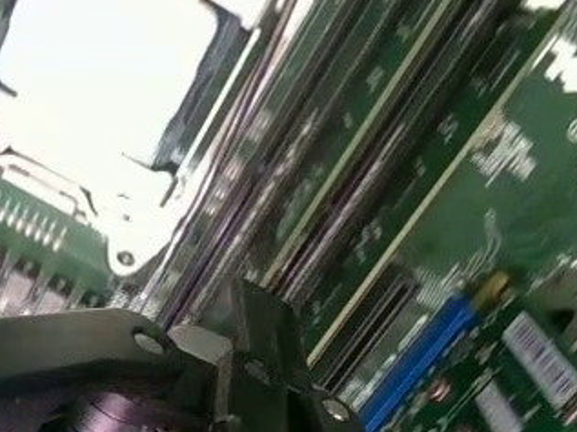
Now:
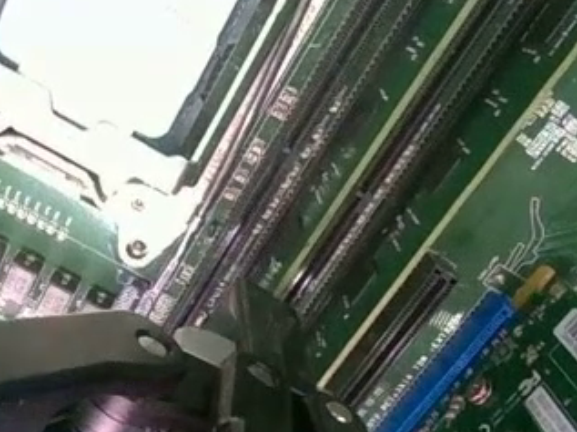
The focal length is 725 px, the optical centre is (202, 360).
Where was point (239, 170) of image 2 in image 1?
[219, 186]
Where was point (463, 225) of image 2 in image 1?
[424, 236]
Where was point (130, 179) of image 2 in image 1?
[119, 195]
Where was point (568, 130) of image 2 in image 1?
[517, 151]
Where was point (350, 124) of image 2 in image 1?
[319, 146]
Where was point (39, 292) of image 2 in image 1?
[36, 297]
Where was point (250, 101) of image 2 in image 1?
[228, 123]
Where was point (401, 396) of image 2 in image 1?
[371, 392]
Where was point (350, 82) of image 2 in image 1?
[319, 107]
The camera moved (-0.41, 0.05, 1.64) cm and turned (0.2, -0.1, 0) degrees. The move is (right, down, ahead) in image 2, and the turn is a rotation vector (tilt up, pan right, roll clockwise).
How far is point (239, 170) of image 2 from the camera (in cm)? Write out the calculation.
Match in image 1: (219, 186)
Lens distortion: small
Corrected for the turn = (219, 186) rotated by (-0.2, 0.1, 0) degrees = (220, 189)
Parallax in x = 220 − 239 = -19 px
Pixels from centre = 220 − 202 = 18 px
Depth = (focal length × move right − pixels from centre × move ahead) / parallax = (725 × (-0.41) − 18 × 1.64) / (-19) = (-297.25 − 29.52) / (-19) = -326.77 / (-19) = 17.2 cm
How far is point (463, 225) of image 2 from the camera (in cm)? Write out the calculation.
Match in image 1: (424, 236)
Lens distortion: small
Corrected for the turn = (424, 236) rotated by (-0.2, 0.1, 0) degrees = (425, 239)
Parallax in x = 425 − 463 = -38 px
Pixels from centre = 425 − 202 = 223 px
Depth = (focal length × move right − pixels from centre × move ahead) / parallax = (725 × (-0.41) − 223 × 1.64) / (-38) = (-297.25 − 365.72) / (-38) = -662.97 / (-38) = 17.4 cm
